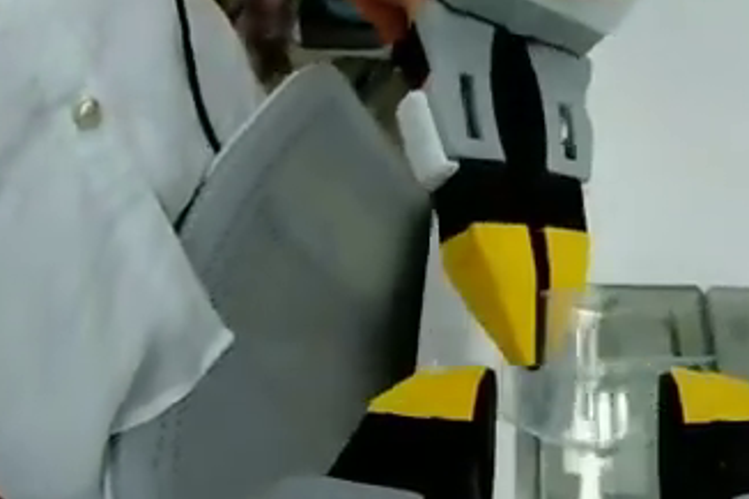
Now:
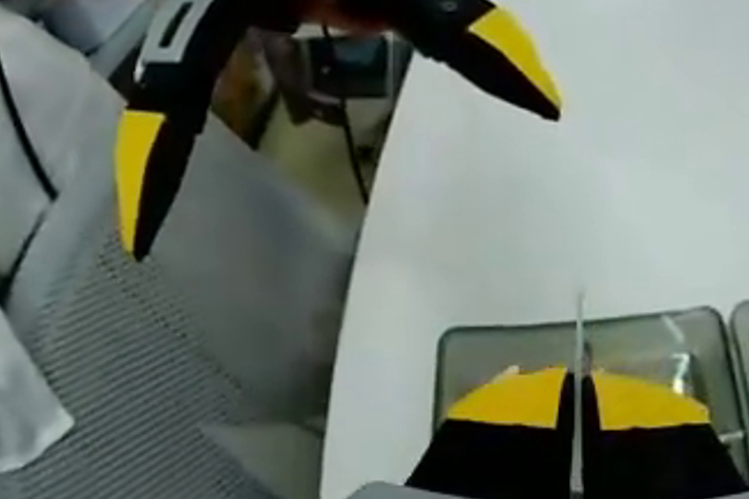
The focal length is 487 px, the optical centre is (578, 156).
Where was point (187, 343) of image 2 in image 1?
[319, 280]
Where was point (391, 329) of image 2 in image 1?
hidden
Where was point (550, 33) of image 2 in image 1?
hidden
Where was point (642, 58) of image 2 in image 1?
[648, 98]
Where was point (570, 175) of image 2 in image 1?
[597, 182]
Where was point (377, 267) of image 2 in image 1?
hidden
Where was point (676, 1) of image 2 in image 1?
[676, 52]
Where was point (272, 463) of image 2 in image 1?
[371, 375]
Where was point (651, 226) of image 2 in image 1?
[650, 228]
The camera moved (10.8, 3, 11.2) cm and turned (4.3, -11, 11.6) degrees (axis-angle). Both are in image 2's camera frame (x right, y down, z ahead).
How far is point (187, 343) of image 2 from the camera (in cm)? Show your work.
Match in image 1: (319, 280)
Lens distortion: too large to triangulate
Depth ≈ 17.2 cm
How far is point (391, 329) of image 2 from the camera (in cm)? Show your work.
Match in image 1: hidden, so can't triangulate
Depth ≈ 23.6 cm
